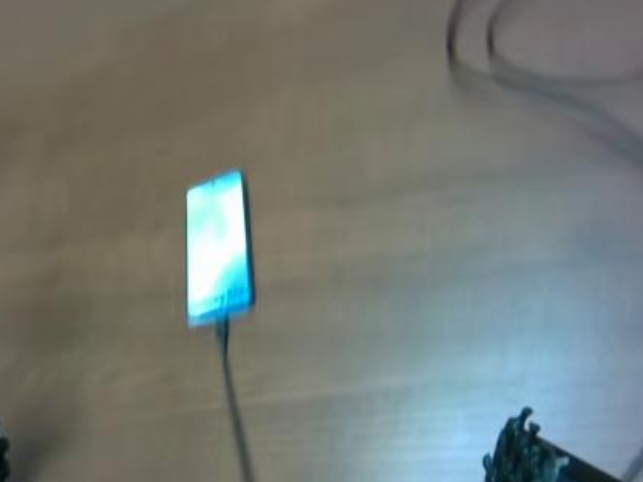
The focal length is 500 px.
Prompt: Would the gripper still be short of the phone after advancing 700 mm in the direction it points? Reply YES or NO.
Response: NO

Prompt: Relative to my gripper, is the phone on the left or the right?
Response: Left

